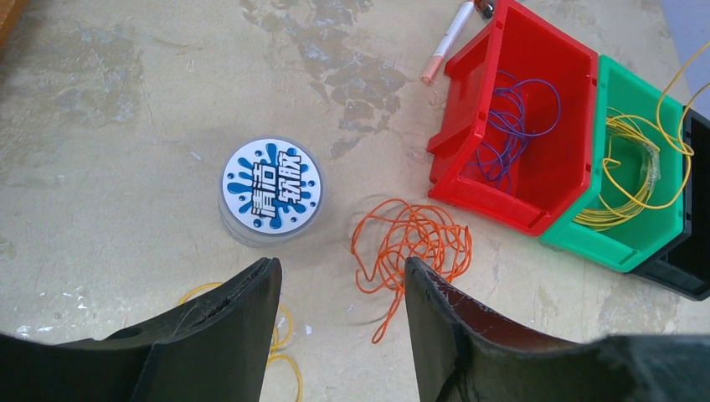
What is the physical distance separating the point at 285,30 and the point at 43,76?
179 mm

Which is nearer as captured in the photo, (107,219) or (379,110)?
(107,219)

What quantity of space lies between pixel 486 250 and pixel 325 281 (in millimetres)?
163

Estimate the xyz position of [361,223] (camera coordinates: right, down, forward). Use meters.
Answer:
(0.001, 0.015, 0.295)

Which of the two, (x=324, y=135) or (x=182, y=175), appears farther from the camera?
(x=324, y=135)

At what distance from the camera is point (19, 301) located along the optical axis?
0.218 metres

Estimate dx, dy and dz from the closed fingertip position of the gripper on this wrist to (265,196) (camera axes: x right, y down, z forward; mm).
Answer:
(-48, -30, 66)

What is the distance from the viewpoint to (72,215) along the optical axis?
235 millimetres

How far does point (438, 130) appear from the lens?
353mm

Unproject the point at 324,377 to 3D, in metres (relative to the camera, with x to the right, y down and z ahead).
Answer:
(-0.028, 0.132, 0.274)

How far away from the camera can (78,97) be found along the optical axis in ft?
0.815

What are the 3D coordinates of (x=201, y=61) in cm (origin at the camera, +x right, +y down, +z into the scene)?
(-12.6, -11.3, 28.3)

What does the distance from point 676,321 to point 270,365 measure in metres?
0.477

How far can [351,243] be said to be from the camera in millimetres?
300

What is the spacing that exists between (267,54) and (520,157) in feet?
0.885

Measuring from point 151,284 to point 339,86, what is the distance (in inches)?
8.56

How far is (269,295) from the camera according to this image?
0.127m

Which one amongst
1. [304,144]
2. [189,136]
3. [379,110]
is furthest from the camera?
[379,110]

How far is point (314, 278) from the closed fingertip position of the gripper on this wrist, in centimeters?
14.3

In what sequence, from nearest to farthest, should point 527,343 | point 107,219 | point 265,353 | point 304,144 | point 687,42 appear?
1. point 527,343
2. point 265,353
3. point 107,219
4. point 304,144
5. point 687,42

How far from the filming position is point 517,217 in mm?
322

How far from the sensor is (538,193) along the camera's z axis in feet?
1.112

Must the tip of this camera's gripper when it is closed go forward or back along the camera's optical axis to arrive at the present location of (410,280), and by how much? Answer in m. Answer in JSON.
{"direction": "back", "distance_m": 0.018}

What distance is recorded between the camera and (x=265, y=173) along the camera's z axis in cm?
21.6

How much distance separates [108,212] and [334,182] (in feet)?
0.537

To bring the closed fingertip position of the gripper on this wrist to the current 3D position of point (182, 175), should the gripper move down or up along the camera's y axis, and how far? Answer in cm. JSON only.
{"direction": "up", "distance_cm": 4.6}

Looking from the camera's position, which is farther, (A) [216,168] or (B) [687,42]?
(B) [687,42]
